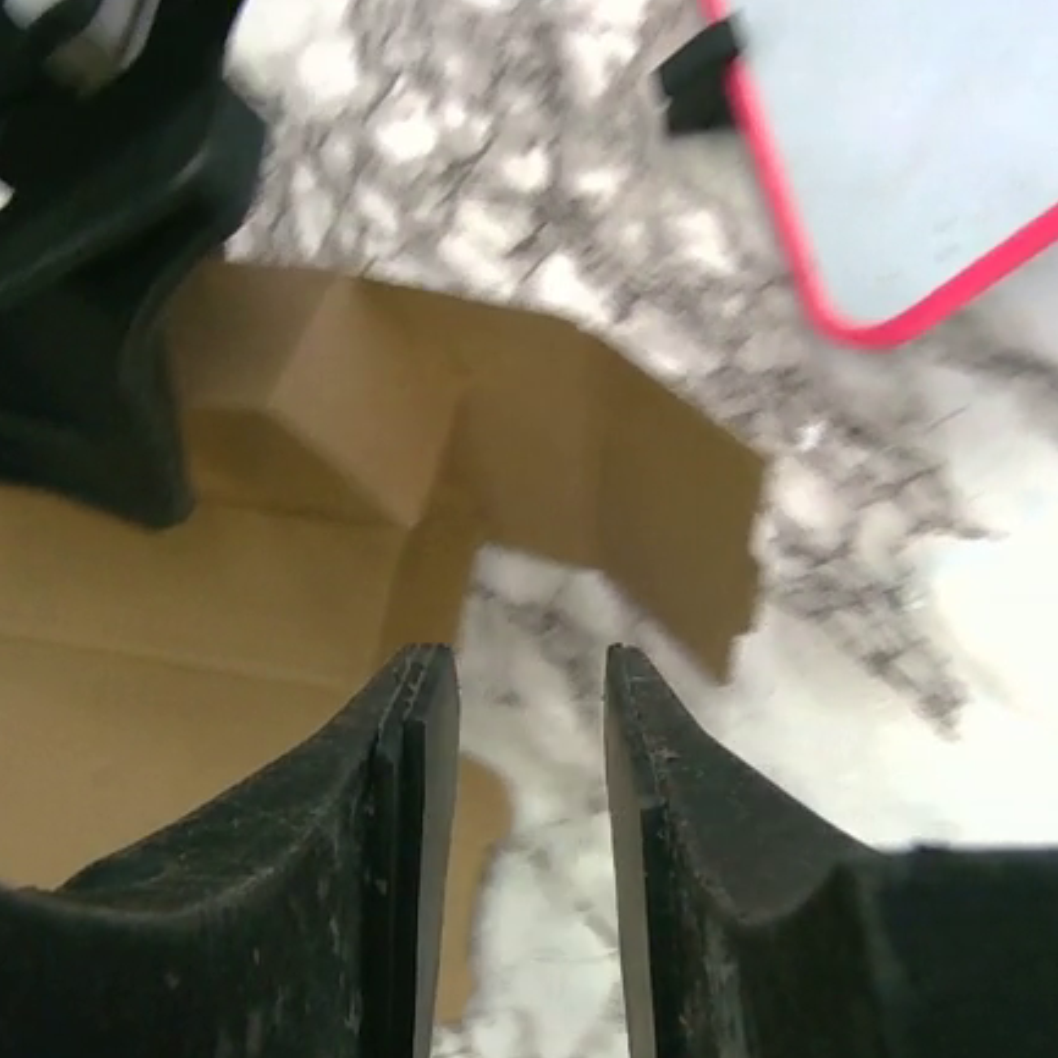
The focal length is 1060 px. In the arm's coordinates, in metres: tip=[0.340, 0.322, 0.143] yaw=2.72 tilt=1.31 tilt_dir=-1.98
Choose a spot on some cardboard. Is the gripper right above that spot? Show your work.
Cardboard: pixel (30, 670)
Spot straight below the gripper: (576, 823)
Offset right in the image: about -0.149 m
Offset up in the image: about 0.042 m
Image right, in the arm's axes = (cos(yaw), sin(yaw)) = (cos(2.72), sin(2.72)) = (-0.912, 0.409)
Image up, in the arm's axes = (-sin(yaw), cos(yaw)) = (-0.409, -0.912)
Move = offset right * image right + offset up * image up = -0.149 * (-0.912, 0.409) + 0.042 * (-0.409, -0.912) = (0.119, -0.099) m
New position = tip + move = (0.340, 0.322) + (0.119, -0.099) = (0.459, 0.223) m
Distance to move = sqrt(0.119^2 + (-0.099)^2) = 0.155 m
Lined up (within 0.02 m)? 0.155 >= 0.02, so no
